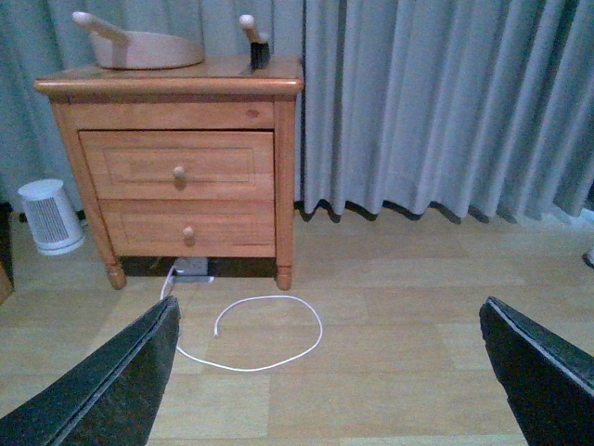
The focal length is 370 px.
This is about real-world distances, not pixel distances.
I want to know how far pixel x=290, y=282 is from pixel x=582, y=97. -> 35.3 inches
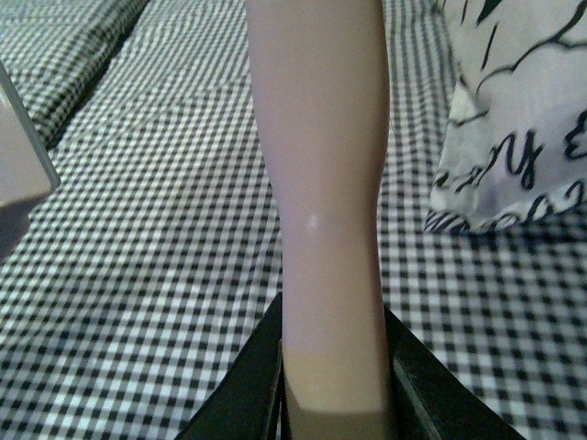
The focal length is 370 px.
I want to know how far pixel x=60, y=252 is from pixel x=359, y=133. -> 23.2 inches
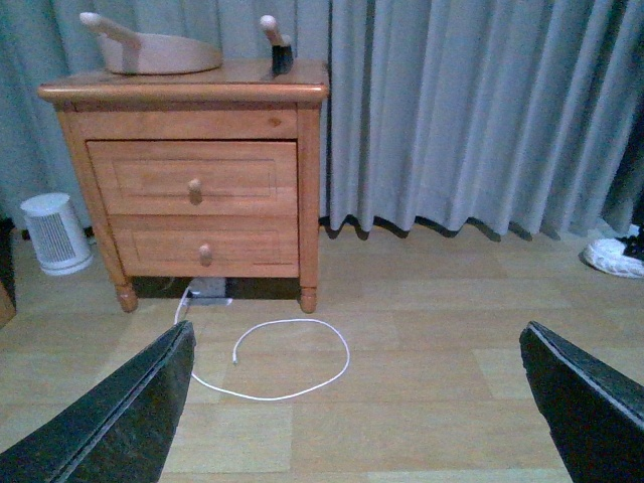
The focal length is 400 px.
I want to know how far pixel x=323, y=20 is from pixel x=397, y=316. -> 27.6 inches
